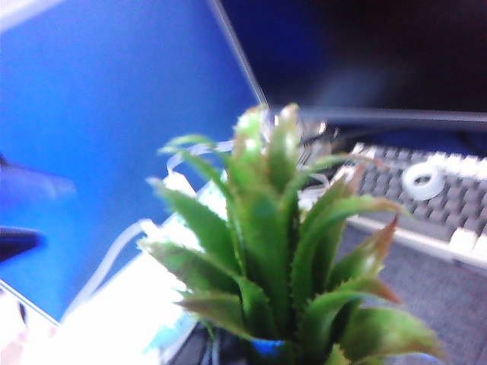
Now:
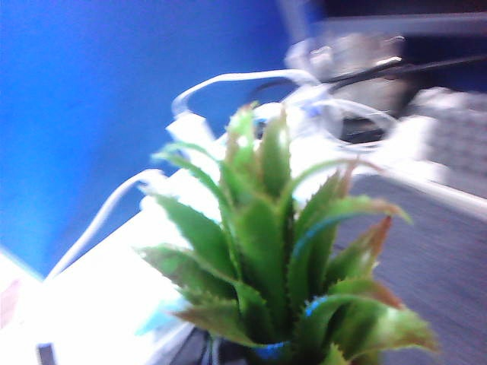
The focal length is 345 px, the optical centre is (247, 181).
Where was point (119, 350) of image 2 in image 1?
out of view
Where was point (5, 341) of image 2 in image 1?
out of view
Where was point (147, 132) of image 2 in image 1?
[143, 189]
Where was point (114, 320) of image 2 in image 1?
[124, 345]
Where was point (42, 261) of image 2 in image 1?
[59, 302]
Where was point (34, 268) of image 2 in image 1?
[53, 308]
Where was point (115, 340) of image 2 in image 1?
[126, 360]
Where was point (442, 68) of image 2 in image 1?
[366, 131]
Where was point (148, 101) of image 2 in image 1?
[144, 164]
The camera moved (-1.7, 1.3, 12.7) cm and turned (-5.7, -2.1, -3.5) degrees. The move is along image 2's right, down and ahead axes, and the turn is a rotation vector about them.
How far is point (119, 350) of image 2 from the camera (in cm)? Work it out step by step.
In image 1: out of view, so can't triangulate
Depth ≈ 38.9 cm
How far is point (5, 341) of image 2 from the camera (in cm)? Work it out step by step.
In image 1: out of view, so can't triangulate
Depth ≈ 47.1 cm
